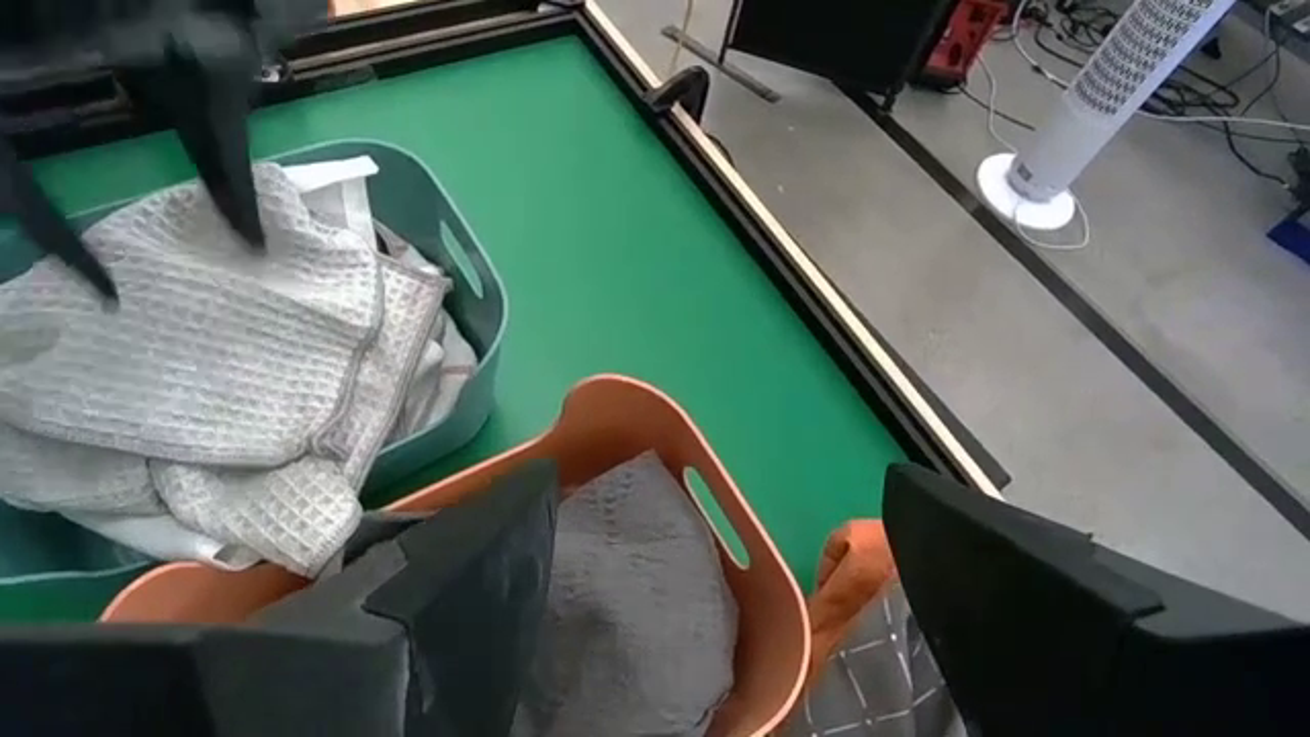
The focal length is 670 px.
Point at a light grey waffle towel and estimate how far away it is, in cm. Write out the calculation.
Position in the image: (201, 402)
Opposite edges: (131, 544), (267, 165)
Size in the image = sqrt((267 - 131)^2 + (544 - 165)^2) = 403 px
Actual size: about 20.4 cm
Depth = focal length * actual size / size in the image = 670 * 20.4 / 403 = 33.9 cm
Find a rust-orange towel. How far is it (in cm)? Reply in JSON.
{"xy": [856, 570], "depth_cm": 37.7}
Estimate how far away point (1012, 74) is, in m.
2.38
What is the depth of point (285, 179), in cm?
36.6
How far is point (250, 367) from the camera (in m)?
0.35
